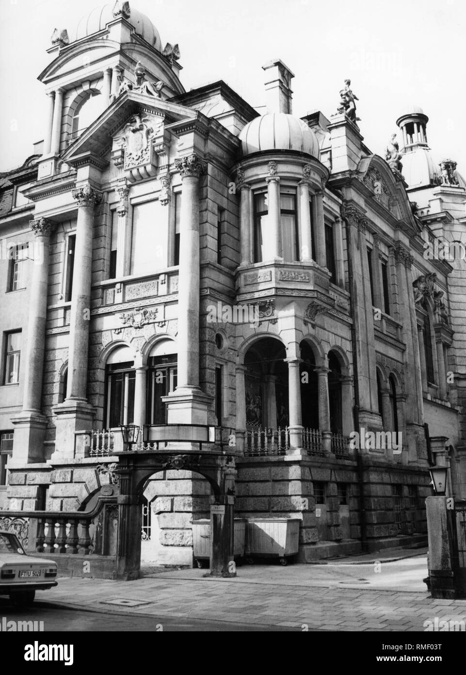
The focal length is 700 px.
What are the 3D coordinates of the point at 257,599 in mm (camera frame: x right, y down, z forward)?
(475, 5125, 13664)

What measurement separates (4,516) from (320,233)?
14481mm

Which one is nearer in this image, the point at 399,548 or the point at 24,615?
the point at 24,615

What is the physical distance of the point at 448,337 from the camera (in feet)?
135

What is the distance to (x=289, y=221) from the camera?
83.4 ft

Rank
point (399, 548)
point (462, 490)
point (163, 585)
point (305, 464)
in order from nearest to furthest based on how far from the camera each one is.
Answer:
point (163, 585), point (305, 464), point (399, 548), point (462, 490)

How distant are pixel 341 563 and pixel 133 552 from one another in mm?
7522

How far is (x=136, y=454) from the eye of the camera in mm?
16922

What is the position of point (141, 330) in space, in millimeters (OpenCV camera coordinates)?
(-3202, -247, 24500)

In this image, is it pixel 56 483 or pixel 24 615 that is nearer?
pixel 24 615

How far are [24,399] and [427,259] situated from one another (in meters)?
24.2

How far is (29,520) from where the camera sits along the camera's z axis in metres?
19.1

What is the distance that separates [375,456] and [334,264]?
789 cm

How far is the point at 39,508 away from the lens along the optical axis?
24.4 meters

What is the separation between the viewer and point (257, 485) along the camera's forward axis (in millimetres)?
22375

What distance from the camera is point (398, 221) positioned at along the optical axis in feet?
112

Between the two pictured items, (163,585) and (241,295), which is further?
(241,295)

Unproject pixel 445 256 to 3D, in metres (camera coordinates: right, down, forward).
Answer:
(13.27, -5.07, 43.56)

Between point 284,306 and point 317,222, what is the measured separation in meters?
3.89

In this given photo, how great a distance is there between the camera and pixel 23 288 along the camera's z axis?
30.4 m

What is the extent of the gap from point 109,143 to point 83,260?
15.4 feet

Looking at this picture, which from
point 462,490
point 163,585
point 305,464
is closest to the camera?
point 163,585

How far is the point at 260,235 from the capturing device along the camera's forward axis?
996 inches
